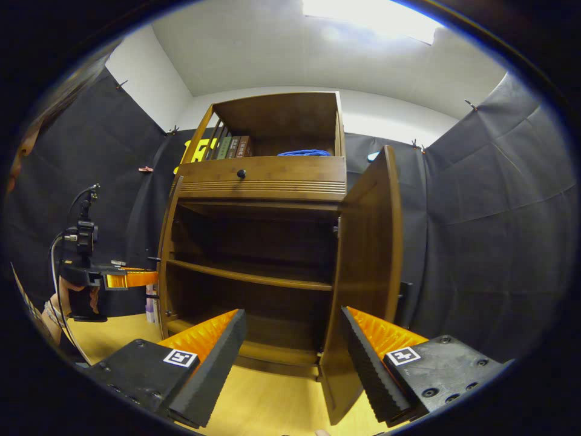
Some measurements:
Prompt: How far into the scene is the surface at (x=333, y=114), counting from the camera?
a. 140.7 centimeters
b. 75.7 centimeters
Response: b

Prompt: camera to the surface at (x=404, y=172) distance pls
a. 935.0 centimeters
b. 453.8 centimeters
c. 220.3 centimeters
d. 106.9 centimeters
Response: d

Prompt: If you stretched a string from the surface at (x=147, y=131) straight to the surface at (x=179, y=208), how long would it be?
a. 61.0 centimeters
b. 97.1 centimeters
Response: b

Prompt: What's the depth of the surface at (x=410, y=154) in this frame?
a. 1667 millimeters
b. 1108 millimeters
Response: b

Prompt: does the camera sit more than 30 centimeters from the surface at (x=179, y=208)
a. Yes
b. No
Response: a

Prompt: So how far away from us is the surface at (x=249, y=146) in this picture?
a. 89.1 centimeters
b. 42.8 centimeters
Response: a

